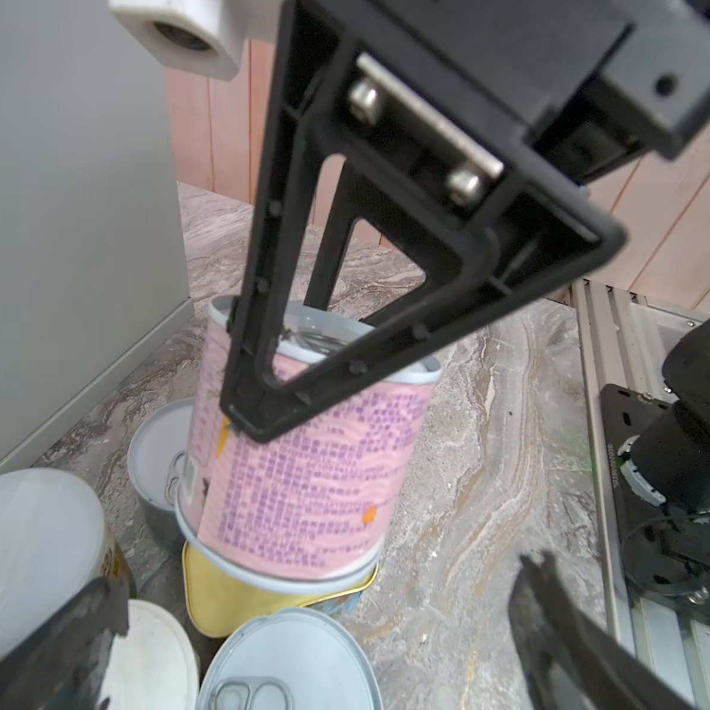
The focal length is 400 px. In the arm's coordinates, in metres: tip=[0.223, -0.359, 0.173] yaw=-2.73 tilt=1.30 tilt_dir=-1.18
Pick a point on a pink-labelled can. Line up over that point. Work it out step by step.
Pink-labelled can: pixel (295, 468)
Spot straight below the gripper: (291, 698)
Gap right in the image ≈ -0.004 m
Gap up in the image ≈ 0.025 m
Image right, in the arm's axes = (cos(yaw), sin(yaw)) = (cos(-2.73), sin(-2.73)) = (-0.916, -0.400)
Image up, in the arm's axes = (-sin(yaw), cos(yaw)) = (0.400, -0.916)
Move = gap right × image right + gap up × image up = -0.004 × (-0.916, -0.400) + 0.025 × (0.400, -0.916) = (0.014, -0.021) m
Target = tip + move = (0.223, -0.359) + (0.014, -0.021) = (0.237, -0.380) m
Distance to move = √(0.014² + (-0.021)²) = 0.025 m
Lined up to begin with (within 0.02 m)? 0.025 ≥ 0.02, so no
